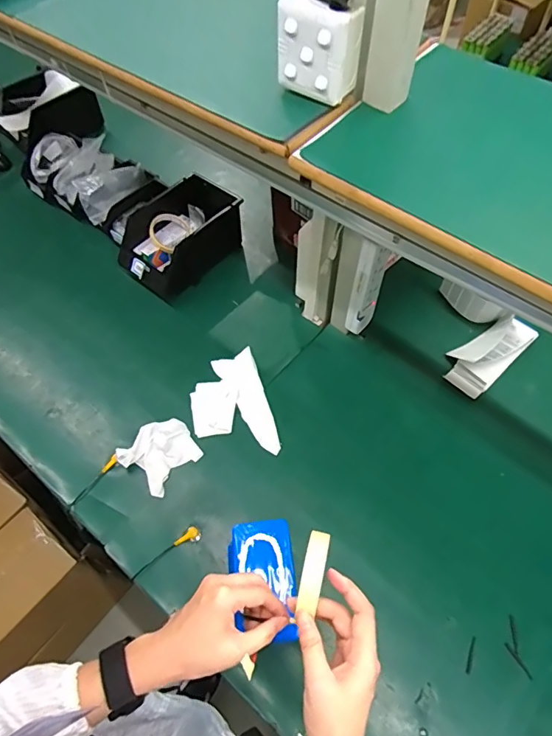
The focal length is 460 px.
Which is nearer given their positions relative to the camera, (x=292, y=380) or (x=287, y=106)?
(x=287, y=106)

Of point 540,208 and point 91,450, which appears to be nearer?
point 540,208

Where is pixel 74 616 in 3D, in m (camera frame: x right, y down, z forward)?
(-0.539, 0.662, 1.196)

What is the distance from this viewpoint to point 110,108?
1.397 m

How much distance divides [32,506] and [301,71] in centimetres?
112.5

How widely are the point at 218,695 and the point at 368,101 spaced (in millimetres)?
1391

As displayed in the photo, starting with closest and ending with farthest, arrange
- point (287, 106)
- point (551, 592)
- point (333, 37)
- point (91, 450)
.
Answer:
1. point (333, 37)
2. point (287, 106)
3. point (551, 592)
4. point (91, 450)

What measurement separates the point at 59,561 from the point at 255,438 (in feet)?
2.124

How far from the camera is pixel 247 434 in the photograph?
83.0 centimetres

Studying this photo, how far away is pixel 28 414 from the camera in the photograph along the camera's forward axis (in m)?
0.885

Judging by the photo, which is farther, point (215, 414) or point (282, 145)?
point (215, 414)

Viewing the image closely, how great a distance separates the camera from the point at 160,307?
1.014 metres

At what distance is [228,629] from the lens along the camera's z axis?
41.7 centimetres

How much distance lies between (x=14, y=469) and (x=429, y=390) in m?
1.139

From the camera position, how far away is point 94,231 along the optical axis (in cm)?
113.3

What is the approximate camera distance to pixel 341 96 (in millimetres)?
565

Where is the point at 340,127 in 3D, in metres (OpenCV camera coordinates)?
(0.074, -0.277, 0.556)

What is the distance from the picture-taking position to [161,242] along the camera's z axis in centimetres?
106.6

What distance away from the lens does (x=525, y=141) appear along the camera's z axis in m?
0.524

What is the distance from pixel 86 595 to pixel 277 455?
778 millimetres

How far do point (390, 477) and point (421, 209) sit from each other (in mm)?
443

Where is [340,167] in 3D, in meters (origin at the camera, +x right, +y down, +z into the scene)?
(0.073, -0.227, 0.543)

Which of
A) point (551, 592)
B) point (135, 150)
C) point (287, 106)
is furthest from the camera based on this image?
point (135, 150)
